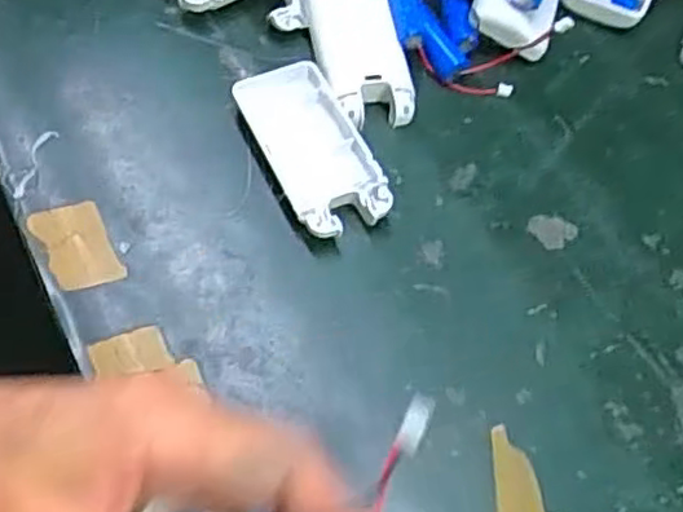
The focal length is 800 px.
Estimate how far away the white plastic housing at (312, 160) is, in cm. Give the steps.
Edges: (284, 66), (370, 226)
Real size ≈ 8.6 cm
Size in pixels = √((370 − 284)² + (226 − 66)²) = 182 px
Depth = focal length × real size ÷ size in pixels = 800 × 8.6 ÷ 182 = 37.8 cm
